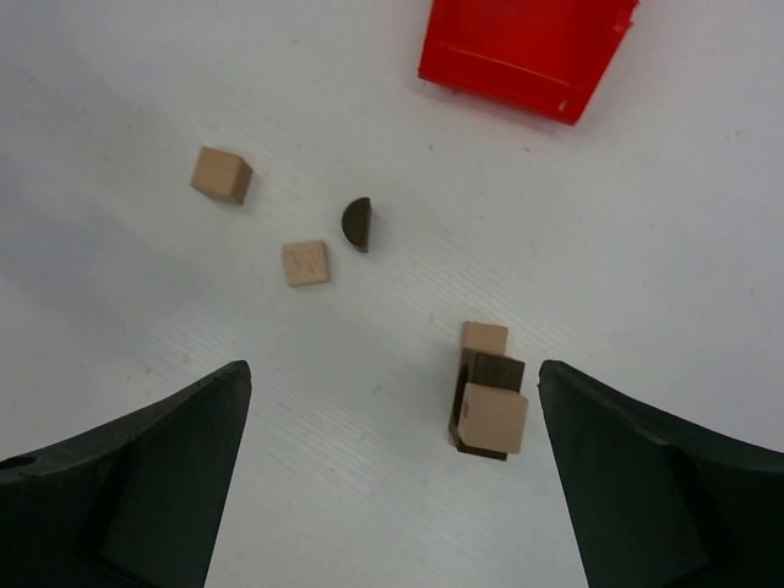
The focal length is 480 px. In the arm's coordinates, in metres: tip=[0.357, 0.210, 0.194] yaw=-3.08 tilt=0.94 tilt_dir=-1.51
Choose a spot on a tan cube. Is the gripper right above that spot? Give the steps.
Tan cube: at (222, 174)
Where the gripper would land: (398, 344)
Offset right in the image ≈ -0.123 m
Offset up in the image ≈ 0.118 m
Image right, in the arm's axes = (cos(yaw), sin(yaw)) = (cos(-3.08), sin(-3.08)) = (-0.998, -0.062)
Image up, in the arm's axes = (-sin(yaw), cos(yaw)) = (0.062, -0.998)
Move = offset right · image right + offset up · image up = -0.123 · (-0.998, -0.062) + 0.118 · (0.062, -0.998) = (0.130, -0.110) m
Goal = tip + move = (0.357, 0.210) + (0.130, -0.110) = (0.487, 0.100) m
Distance to move = √(0.130² + (-0.110)²) = 0.170 m
Lined up (within 0.02 m)? 0.170 ≥ 0.02, so no
